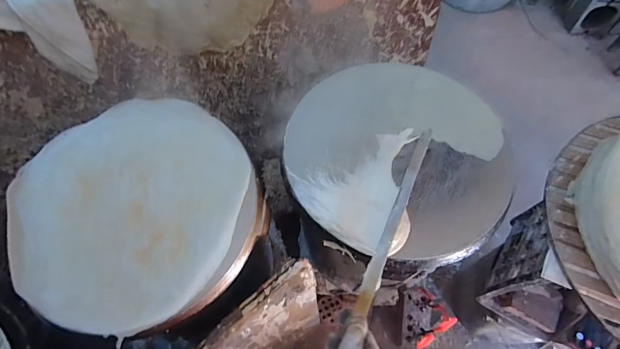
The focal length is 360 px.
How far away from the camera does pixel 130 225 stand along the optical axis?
0.55 m

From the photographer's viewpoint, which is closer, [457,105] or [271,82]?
[457,105]

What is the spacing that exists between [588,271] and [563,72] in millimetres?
1847

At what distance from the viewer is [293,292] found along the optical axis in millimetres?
674

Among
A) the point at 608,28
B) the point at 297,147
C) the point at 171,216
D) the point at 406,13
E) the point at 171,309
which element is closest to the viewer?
the point at 171,309

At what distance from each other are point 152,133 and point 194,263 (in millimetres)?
252

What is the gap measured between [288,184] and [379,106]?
0.22 m

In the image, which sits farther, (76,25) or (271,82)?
(271,82)

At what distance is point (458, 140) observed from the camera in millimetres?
619

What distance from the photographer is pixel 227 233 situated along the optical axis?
1.747 feet

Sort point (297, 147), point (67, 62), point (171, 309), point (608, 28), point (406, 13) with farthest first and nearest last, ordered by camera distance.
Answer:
point (608, 28) → point (406, 13) → point (67, 62) → point (297, 147) → point (171, 309)

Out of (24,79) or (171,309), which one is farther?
(24,79)

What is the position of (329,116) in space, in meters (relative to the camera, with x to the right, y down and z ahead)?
(0.034, -0.101, 0.622)

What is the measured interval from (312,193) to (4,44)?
24.61 inches

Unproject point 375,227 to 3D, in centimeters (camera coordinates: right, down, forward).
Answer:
(10.1, 8.0, 54.5)

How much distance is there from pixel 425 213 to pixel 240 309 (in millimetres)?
340

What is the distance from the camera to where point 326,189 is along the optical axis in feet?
1.91

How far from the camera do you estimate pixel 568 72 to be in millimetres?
1972

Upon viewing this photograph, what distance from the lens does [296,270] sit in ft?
2.09

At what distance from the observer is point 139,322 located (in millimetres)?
496

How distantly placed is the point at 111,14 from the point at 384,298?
80.8 centimetres

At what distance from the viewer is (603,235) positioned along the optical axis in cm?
54.2

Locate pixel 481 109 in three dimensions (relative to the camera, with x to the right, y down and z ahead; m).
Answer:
(0.311, -0.117, 0.646)
